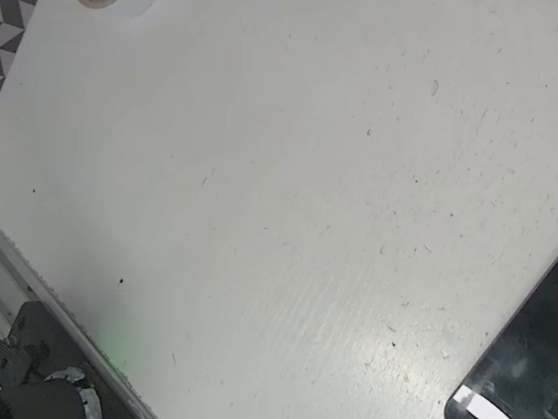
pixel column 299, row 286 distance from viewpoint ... 37.5 centimetres
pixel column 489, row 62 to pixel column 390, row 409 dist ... 19.3 centimetres
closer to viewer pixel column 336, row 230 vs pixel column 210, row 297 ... Pixel column 336, row 230
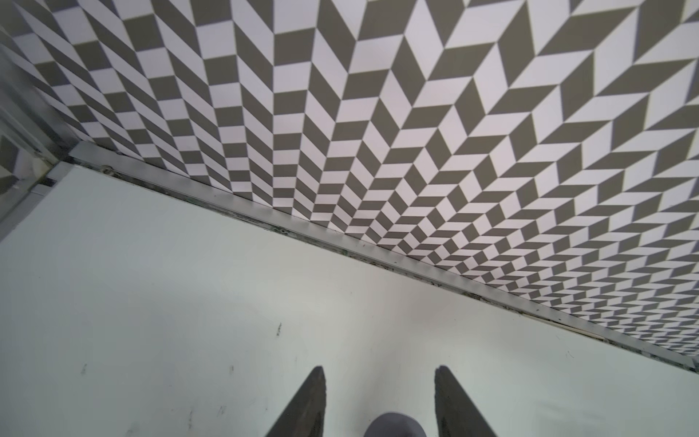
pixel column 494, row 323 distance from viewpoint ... 36.9 centimetres
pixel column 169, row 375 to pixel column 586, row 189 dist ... 40.8 centimetres
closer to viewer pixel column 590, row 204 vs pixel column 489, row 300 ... Pixel column 590, row 204
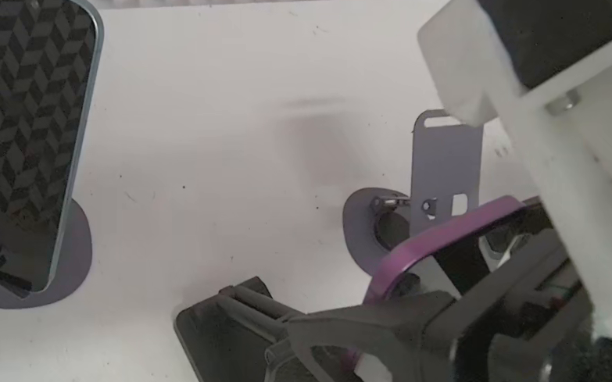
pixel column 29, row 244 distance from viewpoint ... 25.4 centimetres
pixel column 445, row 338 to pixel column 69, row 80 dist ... 17.9 centimetres
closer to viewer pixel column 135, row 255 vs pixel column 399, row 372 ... Pixel column 399, row 372
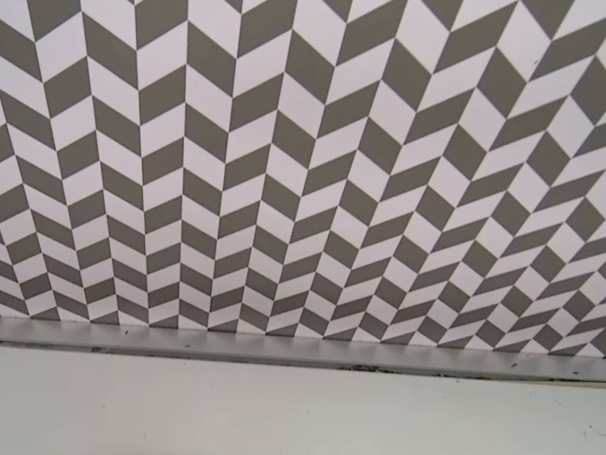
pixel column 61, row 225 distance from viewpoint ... 35.4 centimetres
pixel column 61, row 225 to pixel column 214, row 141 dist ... 12.3 centimetres
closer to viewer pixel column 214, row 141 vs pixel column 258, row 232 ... Pixel column 214, row 141
